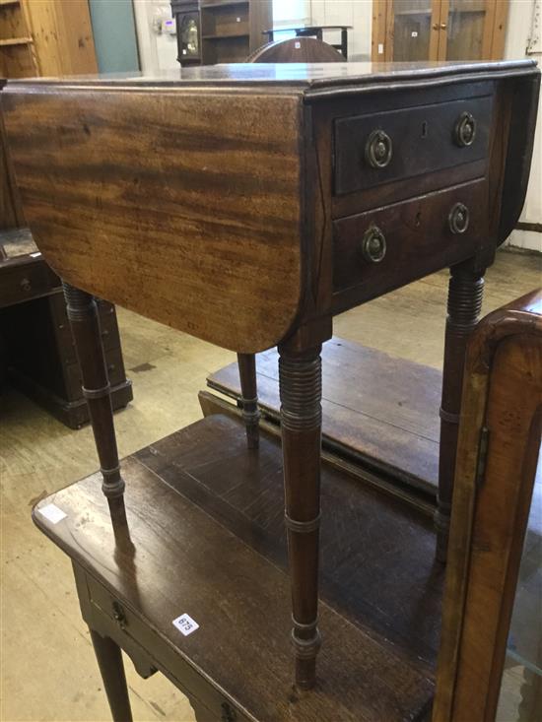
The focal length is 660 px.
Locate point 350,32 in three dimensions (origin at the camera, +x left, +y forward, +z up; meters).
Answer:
(-0.51, 4.24, 2.11)

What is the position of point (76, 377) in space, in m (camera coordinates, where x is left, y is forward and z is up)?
(0.71, 2.41, -0.06)

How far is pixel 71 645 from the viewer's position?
1560 mm

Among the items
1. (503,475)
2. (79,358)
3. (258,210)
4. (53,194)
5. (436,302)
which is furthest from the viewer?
(436,302)

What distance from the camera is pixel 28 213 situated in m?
0.93

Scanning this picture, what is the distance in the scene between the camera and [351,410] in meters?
1.47

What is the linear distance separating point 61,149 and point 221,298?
31cm

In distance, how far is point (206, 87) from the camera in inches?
23.9

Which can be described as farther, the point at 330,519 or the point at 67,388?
the point at 67,388

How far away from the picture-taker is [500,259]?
4051mm

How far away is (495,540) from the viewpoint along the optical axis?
517 mm

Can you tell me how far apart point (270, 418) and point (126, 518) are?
16.7 inches

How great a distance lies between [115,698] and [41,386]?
156cm

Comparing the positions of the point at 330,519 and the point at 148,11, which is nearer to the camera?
the point at 330,519

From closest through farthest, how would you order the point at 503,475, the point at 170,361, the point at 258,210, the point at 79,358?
the point at 503,475, the point at 258,210, the point at 79,358, the point at 170,361

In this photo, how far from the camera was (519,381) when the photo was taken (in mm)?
458

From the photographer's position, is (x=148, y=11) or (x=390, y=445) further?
(x=148, y=11)

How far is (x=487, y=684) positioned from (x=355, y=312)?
2.89 meters

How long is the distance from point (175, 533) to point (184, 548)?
0.05m

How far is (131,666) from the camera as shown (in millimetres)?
1544

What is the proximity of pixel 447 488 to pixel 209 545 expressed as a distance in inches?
15.6

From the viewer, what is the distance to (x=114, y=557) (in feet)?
3.53

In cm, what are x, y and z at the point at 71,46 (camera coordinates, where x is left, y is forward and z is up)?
(135, 449, 213)
